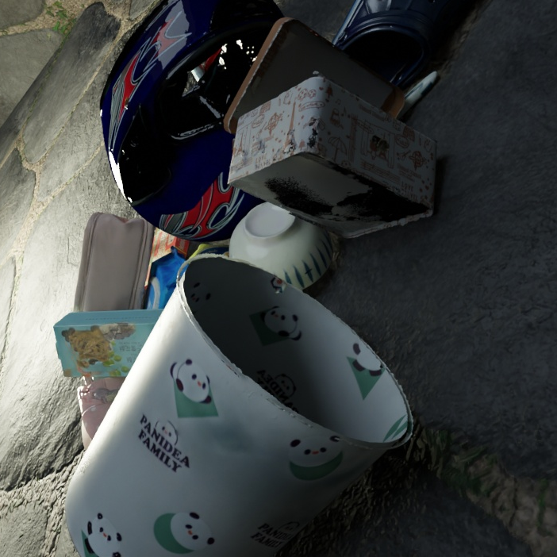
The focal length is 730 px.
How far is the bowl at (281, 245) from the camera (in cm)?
80.8
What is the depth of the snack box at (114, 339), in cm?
93.7
